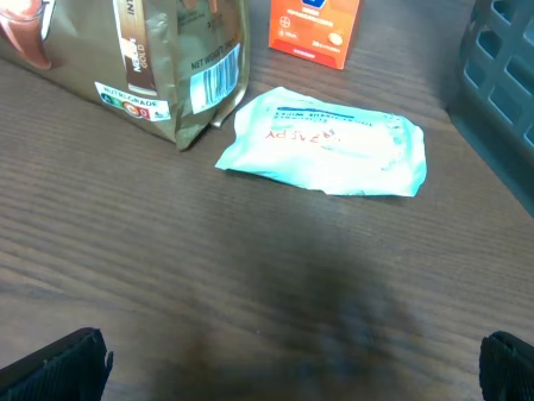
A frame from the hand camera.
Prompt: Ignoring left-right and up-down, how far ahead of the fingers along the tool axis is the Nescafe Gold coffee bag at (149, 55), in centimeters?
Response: 14.4 centimeters

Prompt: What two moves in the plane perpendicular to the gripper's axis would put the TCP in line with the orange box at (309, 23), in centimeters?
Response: 1.3 centimeters to the right / 7.5 centimeters up

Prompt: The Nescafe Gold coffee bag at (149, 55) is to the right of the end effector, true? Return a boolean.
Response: False

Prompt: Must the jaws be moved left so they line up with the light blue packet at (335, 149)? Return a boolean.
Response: False

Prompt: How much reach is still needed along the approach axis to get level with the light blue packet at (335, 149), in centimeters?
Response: 15.7 centimeters

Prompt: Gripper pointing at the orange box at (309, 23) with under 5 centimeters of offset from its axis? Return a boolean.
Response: False

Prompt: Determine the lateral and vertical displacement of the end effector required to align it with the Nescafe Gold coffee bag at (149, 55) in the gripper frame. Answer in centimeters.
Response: 7.4 centimeters to the left / 5.9 centimeters up

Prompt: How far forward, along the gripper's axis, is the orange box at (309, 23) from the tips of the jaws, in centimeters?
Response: 26.7 centimeters

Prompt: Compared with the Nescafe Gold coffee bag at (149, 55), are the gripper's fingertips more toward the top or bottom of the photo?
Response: Bottom

